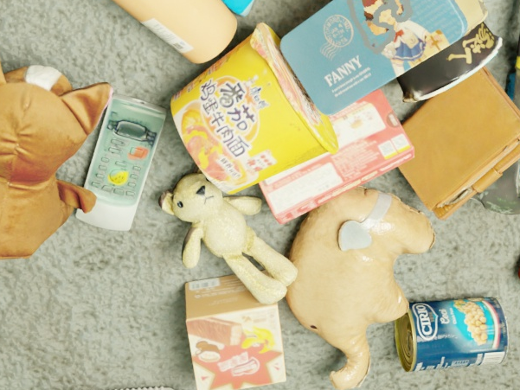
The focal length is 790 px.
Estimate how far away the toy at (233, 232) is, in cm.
78.7
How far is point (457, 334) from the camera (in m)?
0.846
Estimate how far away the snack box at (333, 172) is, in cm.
79.0
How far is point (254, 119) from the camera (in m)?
0.679
